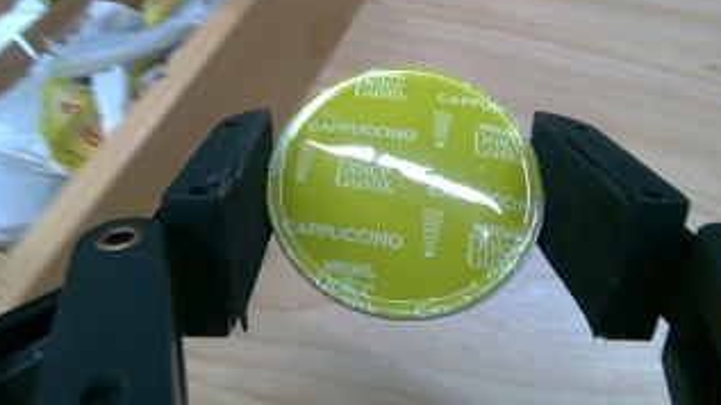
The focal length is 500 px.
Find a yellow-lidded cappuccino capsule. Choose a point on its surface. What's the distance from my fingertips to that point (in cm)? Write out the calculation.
Where the fingertips would meet: at (399, 160), depth: about 11.2 cm
Yellow-lidded cappuccino capsule: at (405, 185), depth: about 8.2 cm
Ahead = object depth - fingertip depth = 8.2 - 11.2 = -3.0 cm
Right of the fingertips: about -0.1 cm
Down from the fingertips: about 0.2 cm
Straight-line distance = sqrt(ahead^2 + right^2 + down^2) = sqrt((-3.0)^2 + (-0.1)^2 + 0.2^2) = 3.0 cm
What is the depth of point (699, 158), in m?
0.211
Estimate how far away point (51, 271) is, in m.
0.130
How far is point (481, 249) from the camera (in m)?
0.077
